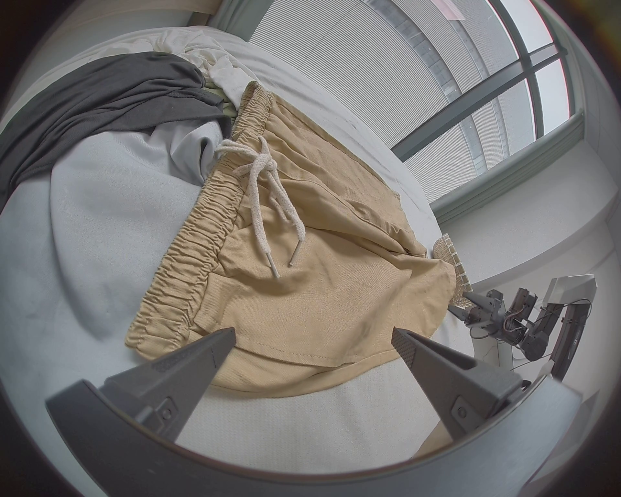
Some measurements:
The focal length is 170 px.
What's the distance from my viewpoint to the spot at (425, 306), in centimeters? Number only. 27.9
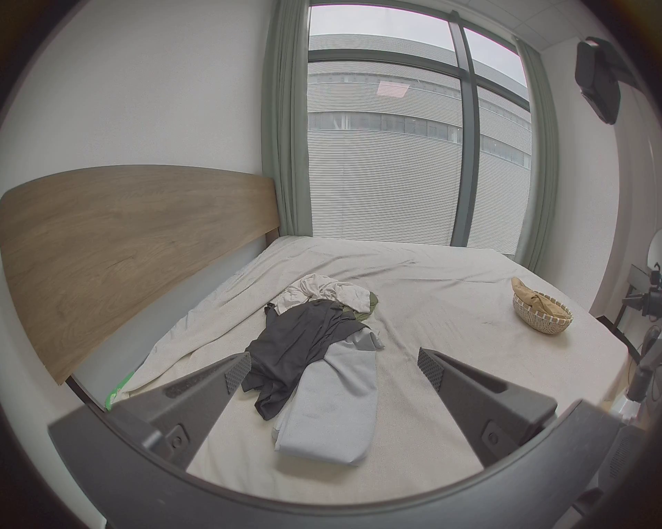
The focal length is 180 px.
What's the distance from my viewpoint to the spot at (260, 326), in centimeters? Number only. 47.9
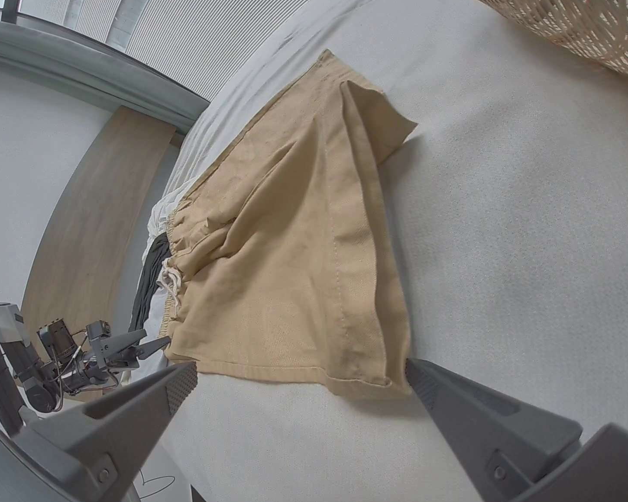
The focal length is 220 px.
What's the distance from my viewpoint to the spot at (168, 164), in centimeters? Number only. 111.2
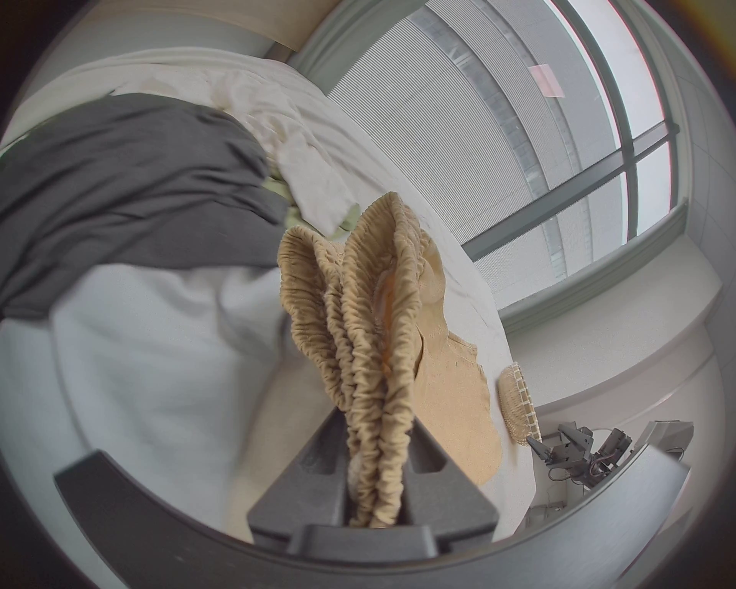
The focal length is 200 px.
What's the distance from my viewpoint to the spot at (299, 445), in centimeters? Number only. 10.3
